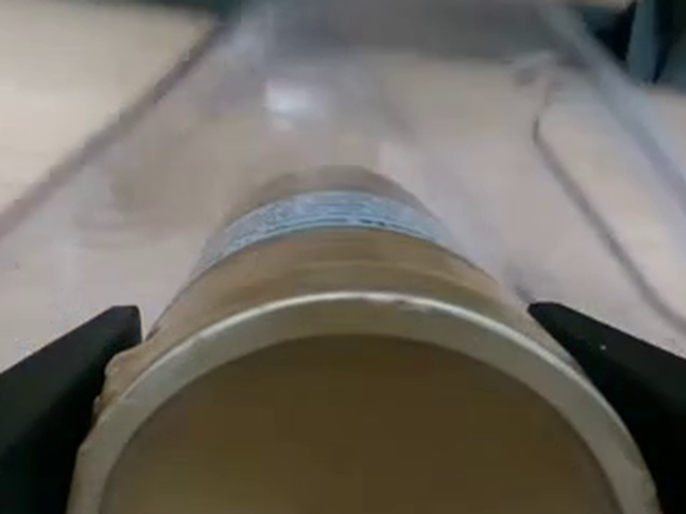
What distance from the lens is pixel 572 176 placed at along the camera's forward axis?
0.239m

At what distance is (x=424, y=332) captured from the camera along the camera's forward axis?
0.070 meters

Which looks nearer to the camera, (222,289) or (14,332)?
(222,289)

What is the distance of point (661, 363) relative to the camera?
0.289 ft

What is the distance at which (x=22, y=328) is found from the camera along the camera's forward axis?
217 mm

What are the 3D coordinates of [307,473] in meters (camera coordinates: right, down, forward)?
(-0.004, 0.023, 0.076)

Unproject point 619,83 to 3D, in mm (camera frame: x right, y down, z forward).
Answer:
(87, -56, 231)

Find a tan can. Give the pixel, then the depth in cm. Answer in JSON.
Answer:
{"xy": [365, 387], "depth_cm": 7.3}

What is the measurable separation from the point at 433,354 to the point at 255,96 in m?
0.157

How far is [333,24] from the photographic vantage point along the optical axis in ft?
0.677

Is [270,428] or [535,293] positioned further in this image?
[535,293]

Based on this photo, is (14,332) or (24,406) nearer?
(24,406)

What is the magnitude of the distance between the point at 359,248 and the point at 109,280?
15.6 centimetres

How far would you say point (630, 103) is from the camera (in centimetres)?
23.6

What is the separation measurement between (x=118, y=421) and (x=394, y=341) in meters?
0.029

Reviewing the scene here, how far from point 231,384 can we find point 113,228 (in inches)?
6.23

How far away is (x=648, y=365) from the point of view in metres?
0.087

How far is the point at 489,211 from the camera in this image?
237 millimetres
